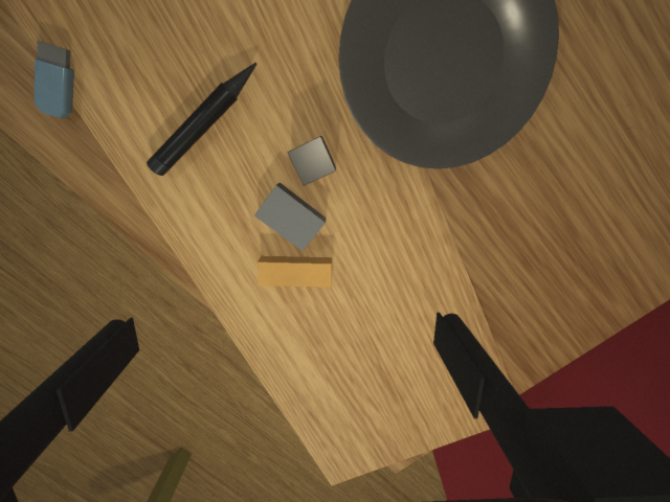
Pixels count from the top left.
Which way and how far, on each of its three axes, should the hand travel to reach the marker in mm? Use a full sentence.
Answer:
My fingers reach the marker once I move 91 mm left, 67 mm up and 222 mm forward.
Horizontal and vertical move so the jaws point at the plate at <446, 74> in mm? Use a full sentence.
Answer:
To line the gripper up with the plate, it should move 119 mm right and 105 mm up.
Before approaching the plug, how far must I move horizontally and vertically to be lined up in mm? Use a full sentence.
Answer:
The gripper is lined up with the plug once it moves 208 mm left and 99 mm up.
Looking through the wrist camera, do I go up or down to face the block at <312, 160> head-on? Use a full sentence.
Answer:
To be aimed dead at the block at <312, 160>, I should move in my camera view up.
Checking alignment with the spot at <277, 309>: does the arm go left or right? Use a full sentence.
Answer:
With respect to the fingers, the spot at <277, 309> is located on the left.
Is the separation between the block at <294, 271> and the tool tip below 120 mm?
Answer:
No.
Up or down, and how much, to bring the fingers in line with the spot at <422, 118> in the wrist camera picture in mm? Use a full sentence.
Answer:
The up/down offset of the spot at <422, 118> from the tool axis, in the gripper frame, is 70 mm up.
